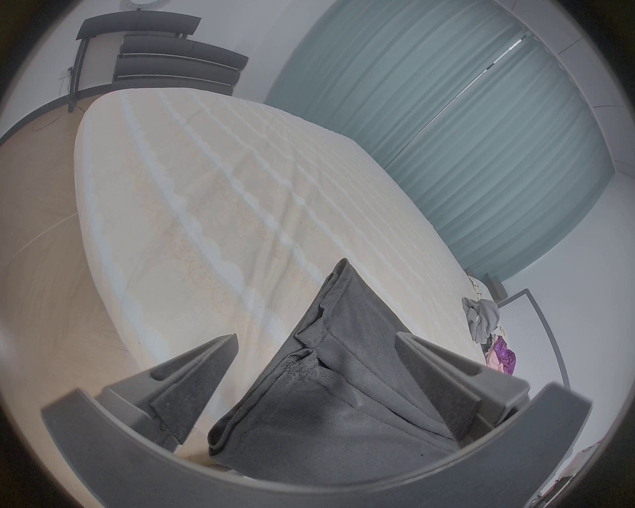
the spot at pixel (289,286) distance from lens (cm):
16.1
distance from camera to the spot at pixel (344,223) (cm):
28.9
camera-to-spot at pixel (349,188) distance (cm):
40.1
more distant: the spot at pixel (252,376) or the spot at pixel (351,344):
spot at pixel (351,344)
